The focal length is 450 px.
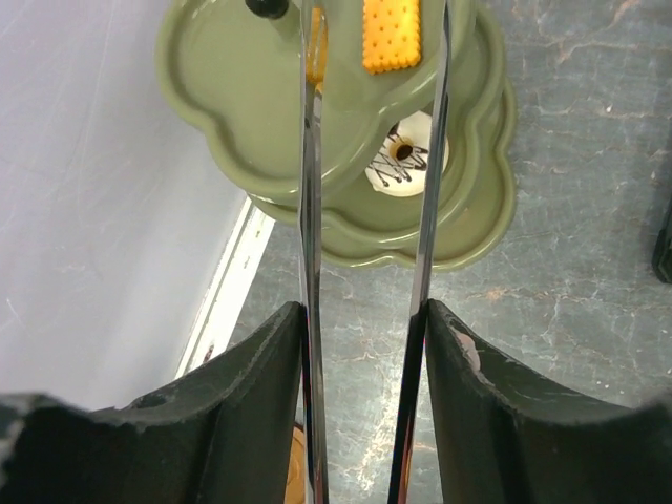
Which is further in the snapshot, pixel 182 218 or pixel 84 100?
pixel 182 218

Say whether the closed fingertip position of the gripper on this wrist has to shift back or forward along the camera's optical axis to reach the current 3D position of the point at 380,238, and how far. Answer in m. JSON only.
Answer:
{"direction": "forward", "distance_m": 0.203}

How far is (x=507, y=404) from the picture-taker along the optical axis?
63mm

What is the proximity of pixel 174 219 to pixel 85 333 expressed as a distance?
14.8 cm

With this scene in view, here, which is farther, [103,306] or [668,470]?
[103,306]

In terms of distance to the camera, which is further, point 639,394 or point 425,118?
point 639,394

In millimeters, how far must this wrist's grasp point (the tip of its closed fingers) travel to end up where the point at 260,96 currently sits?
184

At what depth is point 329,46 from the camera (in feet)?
0.88

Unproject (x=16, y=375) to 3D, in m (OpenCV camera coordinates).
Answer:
(-0.289, 0.112, 0.430)

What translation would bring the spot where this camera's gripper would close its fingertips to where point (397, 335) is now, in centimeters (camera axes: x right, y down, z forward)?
(5.8, 7.1, 33.9)

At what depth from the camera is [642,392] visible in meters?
0.40

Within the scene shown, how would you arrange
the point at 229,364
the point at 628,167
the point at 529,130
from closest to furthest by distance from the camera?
the point at 229,364 < the point at 628,167 < the point at 529,130

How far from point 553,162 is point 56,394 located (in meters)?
0.56

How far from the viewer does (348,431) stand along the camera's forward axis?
1.629 feet

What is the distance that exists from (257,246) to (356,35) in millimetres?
342

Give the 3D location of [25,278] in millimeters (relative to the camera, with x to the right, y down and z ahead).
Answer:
(-262, 23, 402)

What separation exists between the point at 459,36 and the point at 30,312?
16.38 inches

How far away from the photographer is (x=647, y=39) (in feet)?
1.41

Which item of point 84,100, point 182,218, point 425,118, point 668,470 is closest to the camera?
point 668,470

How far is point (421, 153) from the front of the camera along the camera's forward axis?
326 mm

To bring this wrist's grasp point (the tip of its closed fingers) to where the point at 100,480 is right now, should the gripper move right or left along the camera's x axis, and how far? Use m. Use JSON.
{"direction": "left", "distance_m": 0.030}

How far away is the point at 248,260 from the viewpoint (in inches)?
22.45

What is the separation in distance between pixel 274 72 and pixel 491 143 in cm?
26.8

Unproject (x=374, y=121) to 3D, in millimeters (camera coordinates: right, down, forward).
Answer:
(21, -72, 248)

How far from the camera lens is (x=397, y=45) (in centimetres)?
24.6

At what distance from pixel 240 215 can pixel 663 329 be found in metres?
0.49

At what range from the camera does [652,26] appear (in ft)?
1.41
